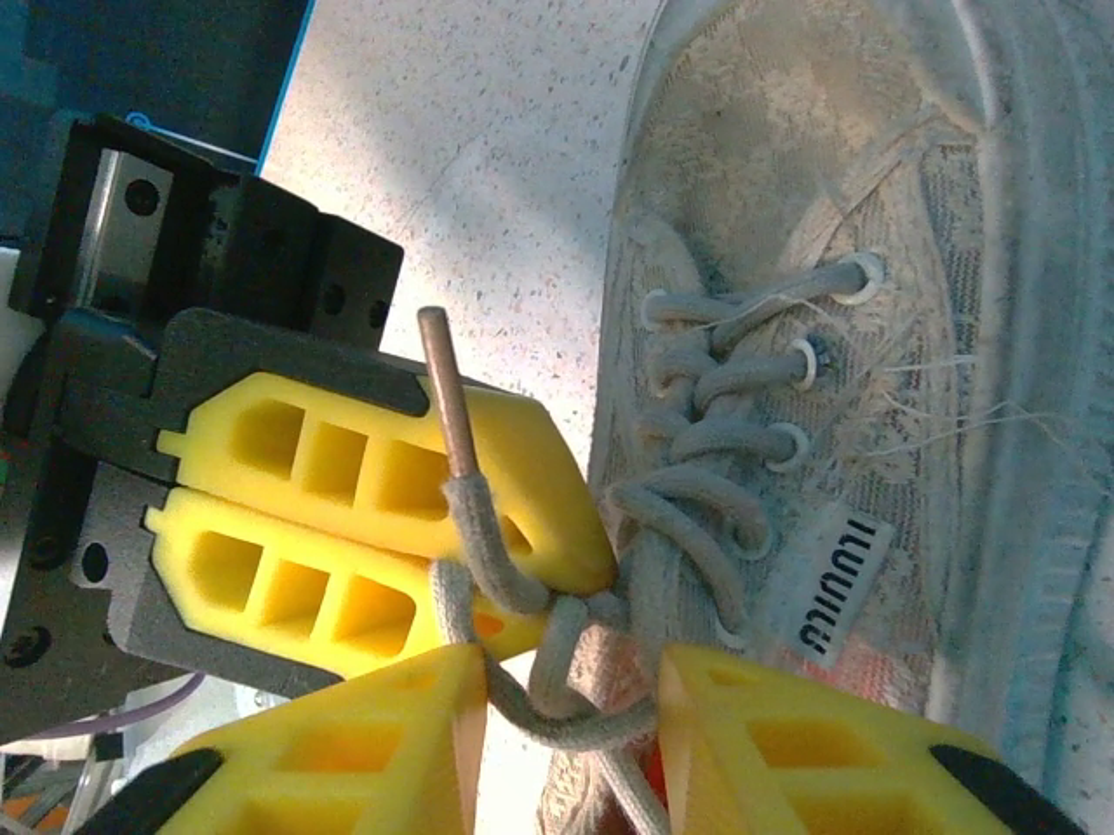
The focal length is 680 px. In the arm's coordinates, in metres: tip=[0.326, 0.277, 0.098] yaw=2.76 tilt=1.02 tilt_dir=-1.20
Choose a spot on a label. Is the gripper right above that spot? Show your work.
Label: at (848, 583)
Going straight down, the gripper lands at: (728, 654)
Error right in the image ~ 0.019 m
Error up in the image ~ 0.012 m
Image right, in the arm's axes = (cos(yaw), sin(yaw)) = (cos(2.76), sin(2.76)) = (-0.928, 0.372)
Image up, in the arm's axes = (-sin(yaw), cos(yaw)) = (-0.372, -0.928)
Move = error right * image right + error up * image up = 0.019 * (-0.928, 0.372) + 0.012 * (-0.372, -0.928) = (-0.022, -0.004) m
Goal = tip + move = (0.326, 0.277) + (-0.022, -0.004) = (0.304, 0.273) m
Length of the move = sqrt((-0.022)**2 + (-0.004)**2) = 0.022 m
Lined up (within 0.02 m)? 0.022 >= 0.02, so no
